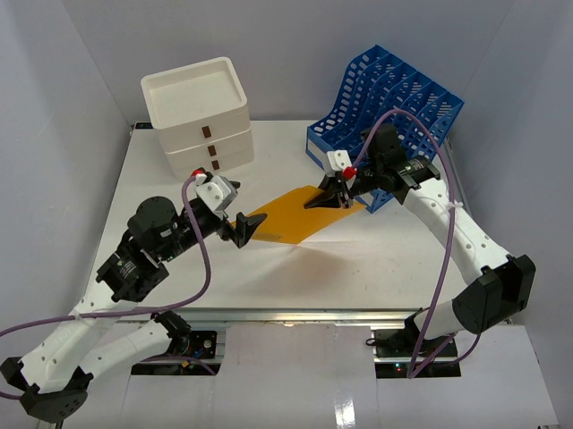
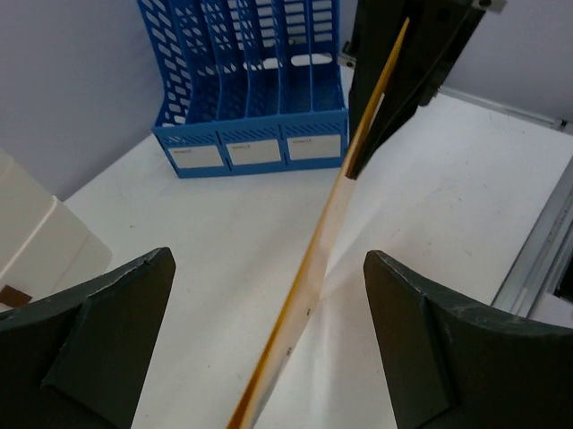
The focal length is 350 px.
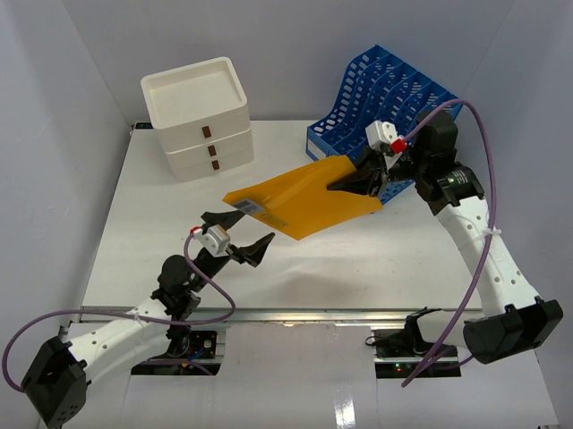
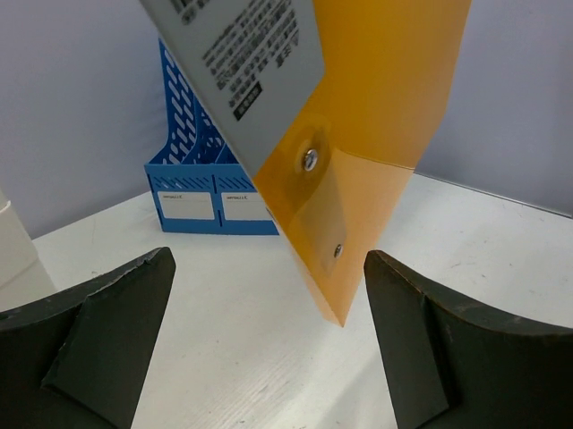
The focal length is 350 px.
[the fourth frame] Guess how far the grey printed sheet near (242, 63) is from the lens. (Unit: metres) 0.081 m
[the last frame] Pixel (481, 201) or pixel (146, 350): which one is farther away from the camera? pixel (481, 201)
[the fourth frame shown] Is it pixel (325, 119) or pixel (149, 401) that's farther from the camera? pixel (149, 401)
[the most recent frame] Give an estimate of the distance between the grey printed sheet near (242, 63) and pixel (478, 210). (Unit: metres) 0.634 m
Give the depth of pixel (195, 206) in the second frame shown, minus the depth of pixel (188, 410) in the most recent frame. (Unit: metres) 0.288 m
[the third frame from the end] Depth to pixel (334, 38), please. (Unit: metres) 0.671 m
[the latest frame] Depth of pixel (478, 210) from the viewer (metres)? 0.606 m
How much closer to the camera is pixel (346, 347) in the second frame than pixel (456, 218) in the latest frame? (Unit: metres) 0.132 m
